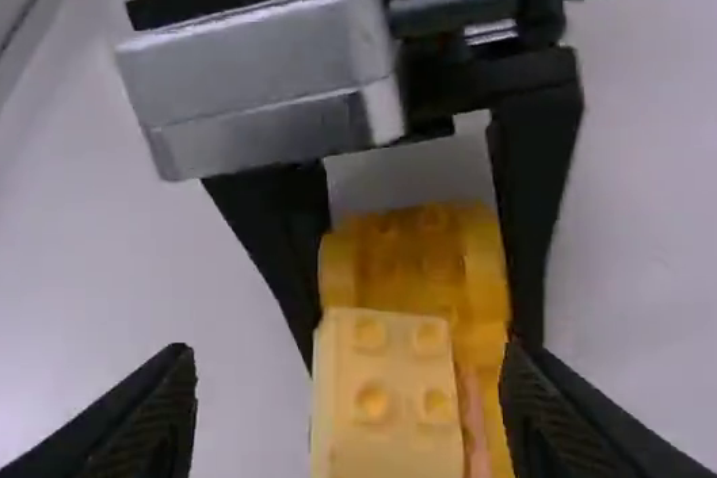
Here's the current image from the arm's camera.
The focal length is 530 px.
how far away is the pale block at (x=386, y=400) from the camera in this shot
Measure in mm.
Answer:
123mm
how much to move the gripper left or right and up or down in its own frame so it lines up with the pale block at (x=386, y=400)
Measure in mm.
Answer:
right 8mm / down 28mm
